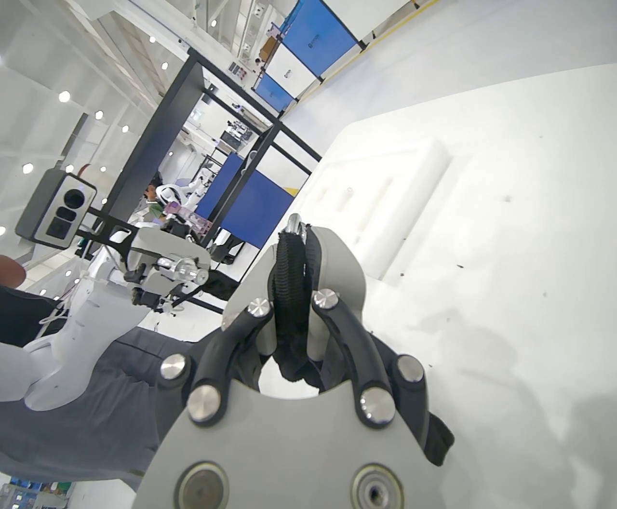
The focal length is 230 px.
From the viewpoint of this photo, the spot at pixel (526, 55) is 1005 mm away.
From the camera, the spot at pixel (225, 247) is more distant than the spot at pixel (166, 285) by 3047 mm.
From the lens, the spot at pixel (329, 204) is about 459 mm away.
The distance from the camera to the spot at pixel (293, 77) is 3915 mm.
